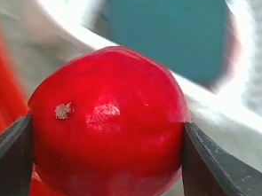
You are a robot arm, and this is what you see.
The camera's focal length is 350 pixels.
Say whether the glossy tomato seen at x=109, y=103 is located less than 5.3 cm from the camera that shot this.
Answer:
nope
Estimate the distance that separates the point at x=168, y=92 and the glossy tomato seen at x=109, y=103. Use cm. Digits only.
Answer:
2.6
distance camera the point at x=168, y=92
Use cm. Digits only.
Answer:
13.9
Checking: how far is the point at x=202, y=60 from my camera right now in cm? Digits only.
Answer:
43.3
